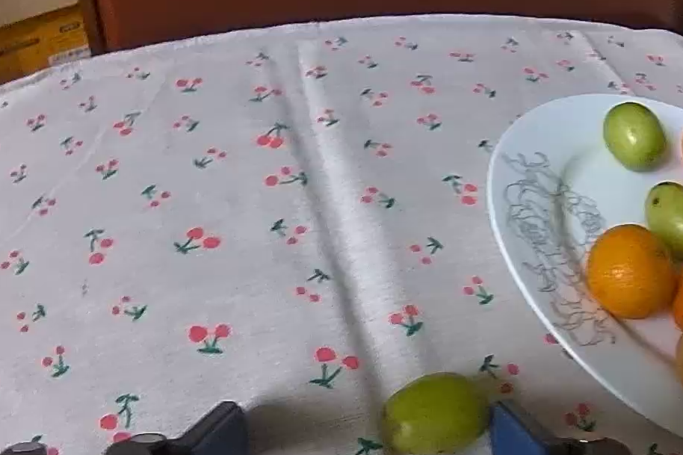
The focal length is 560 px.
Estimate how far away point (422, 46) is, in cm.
30.9
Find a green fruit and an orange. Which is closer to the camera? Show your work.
Green fruit: at (438, 413), depth ≈ 15.0 cm
Orange: at (629, 264), depth ≈ 17.7 cm
Depths: 15.0 < 17.7
Closer to the camera: green fruit
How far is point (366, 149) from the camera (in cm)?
24.6
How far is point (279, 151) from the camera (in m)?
0.244
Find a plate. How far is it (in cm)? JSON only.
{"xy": [554, 184], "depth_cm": 23.0}
